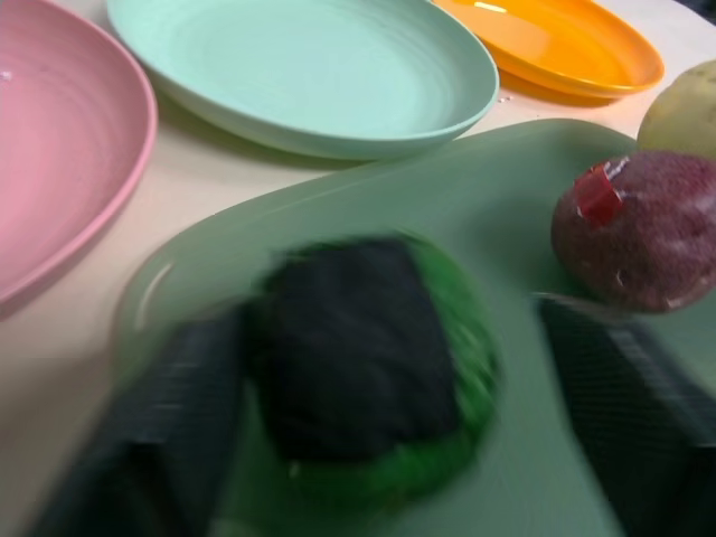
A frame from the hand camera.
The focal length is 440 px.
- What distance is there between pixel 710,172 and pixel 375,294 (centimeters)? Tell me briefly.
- Somewhere around 13 cm.
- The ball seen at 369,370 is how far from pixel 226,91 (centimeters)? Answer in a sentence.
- I get 17 cm.
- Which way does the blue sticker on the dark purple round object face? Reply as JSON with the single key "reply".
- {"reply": "The sticker on the dark purple round object is red, not blue."}
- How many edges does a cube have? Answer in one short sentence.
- A cube has twelve edges.
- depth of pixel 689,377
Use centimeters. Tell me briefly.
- 6 cm, roughly.
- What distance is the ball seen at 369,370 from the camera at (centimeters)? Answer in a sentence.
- I'd say 8 cm.
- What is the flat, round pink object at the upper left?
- A pink plate
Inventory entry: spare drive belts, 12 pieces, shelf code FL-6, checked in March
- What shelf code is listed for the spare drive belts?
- FL-6
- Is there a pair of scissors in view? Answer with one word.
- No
